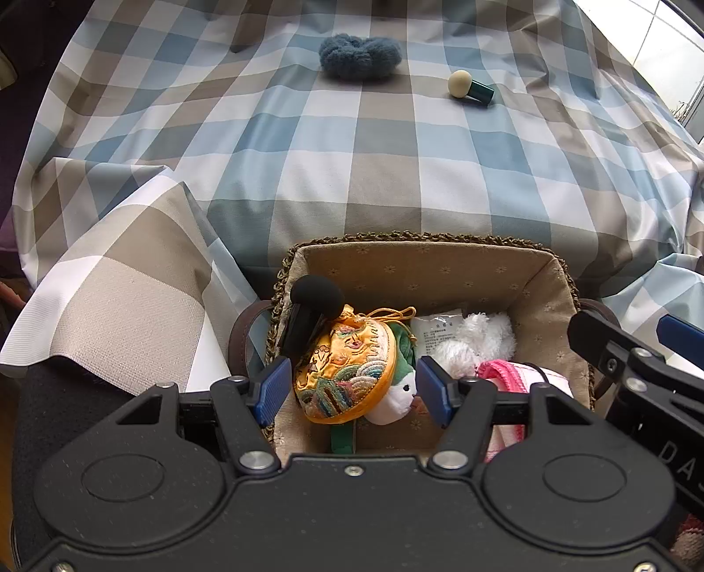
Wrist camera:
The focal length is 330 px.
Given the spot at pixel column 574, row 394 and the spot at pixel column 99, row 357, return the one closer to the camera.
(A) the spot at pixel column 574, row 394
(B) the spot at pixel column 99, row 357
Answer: B
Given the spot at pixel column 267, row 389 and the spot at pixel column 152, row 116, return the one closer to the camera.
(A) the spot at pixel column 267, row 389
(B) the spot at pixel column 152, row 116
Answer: A
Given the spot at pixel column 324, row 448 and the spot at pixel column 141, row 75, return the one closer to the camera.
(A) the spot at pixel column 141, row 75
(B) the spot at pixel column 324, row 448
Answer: B
